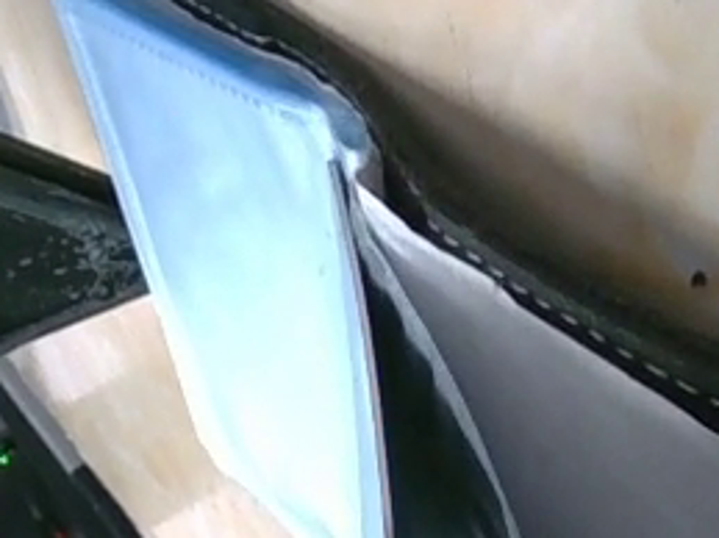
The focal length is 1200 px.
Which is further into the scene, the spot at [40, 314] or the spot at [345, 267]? Between the spot at [40, 314] and the spot at [345, 267], the more distant from the lens is the spot at [40, 314].
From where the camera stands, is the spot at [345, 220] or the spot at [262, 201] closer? Looking at the spot at [345, 220] and the spot at [262, 201], the camera sits closer to the spot at [345, 220].
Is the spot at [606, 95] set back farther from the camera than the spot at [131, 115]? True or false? false
